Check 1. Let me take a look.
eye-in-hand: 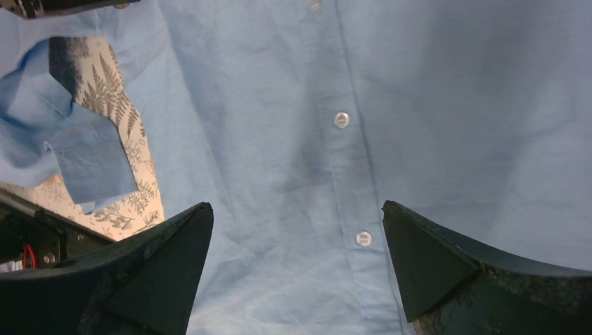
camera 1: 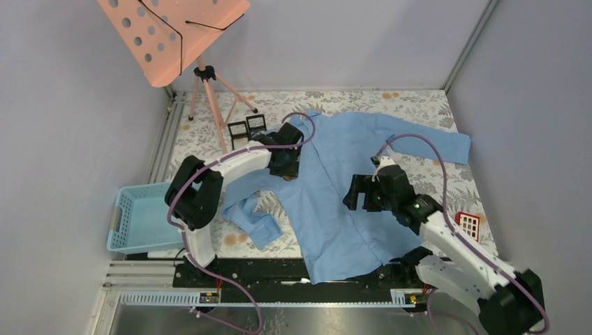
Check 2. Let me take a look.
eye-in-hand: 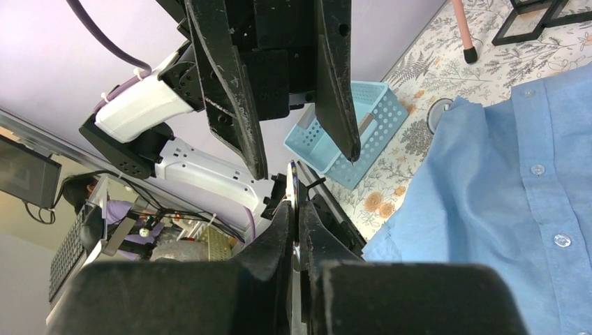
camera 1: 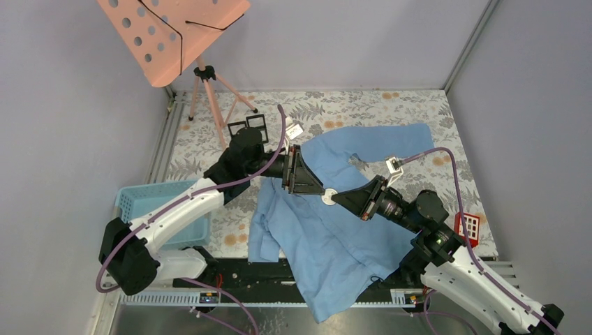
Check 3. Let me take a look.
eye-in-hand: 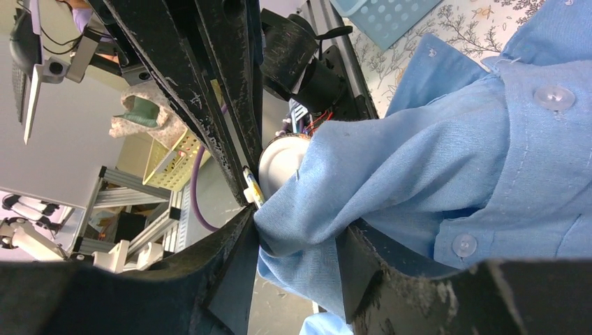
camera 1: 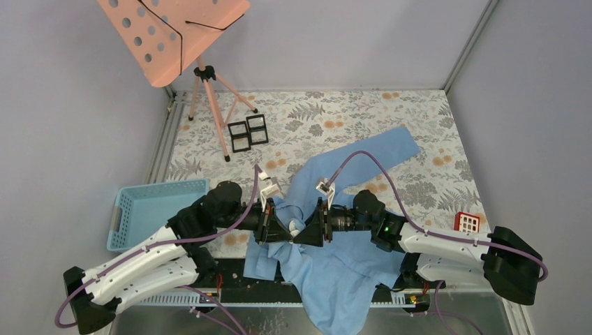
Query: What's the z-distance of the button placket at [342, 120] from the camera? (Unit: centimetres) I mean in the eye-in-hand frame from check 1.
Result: 22.2
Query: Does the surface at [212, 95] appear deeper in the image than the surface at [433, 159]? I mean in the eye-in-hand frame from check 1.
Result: Yes
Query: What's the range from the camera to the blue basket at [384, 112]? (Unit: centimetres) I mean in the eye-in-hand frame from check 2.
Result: 56.3
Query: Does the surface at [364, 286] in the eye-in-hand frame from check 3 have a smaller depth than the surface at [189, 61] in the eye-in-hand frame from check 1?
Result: Yes
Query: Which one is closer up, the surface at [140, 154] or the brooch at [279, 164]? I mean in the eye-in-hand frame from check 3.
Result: brooch at [279, 164]
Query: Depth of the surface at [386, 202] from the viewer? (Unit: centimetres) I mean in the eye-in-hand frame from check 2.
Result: 51.6
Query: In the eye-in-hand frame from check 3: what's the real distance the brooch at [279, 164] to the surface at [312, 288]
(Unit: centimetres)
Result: 5.6
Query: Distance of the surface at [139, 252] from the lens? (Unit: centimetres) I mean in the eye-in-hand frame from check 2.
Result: 133.0
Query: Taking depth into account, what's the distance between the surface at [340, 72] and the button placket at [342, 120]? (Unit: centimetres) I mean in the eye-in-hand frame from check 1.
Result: 3.4
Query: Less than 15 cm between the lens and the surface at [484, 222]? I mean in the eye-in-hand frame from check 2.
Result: No
